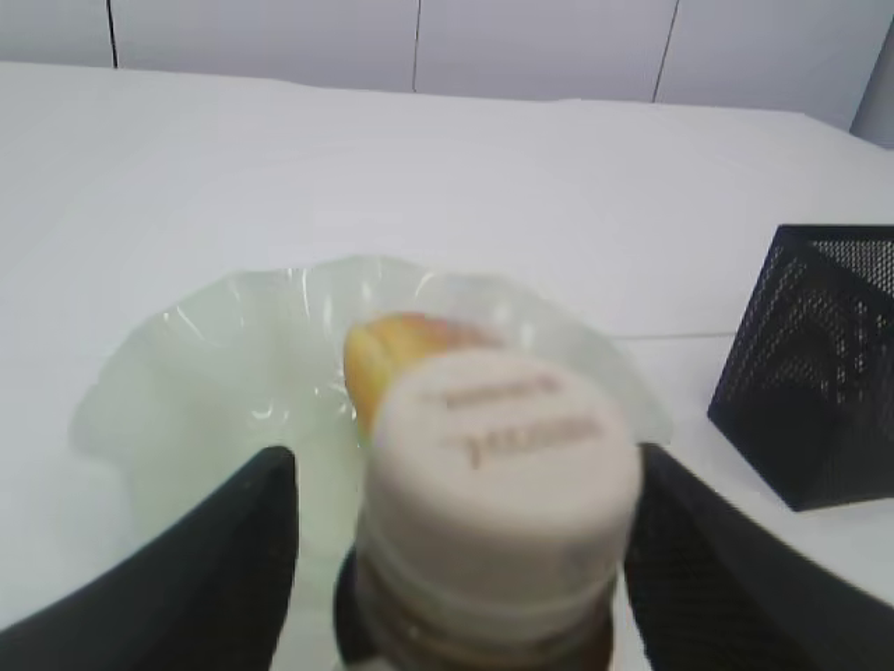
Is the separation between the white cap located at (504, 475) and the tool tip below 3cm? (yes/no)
No.
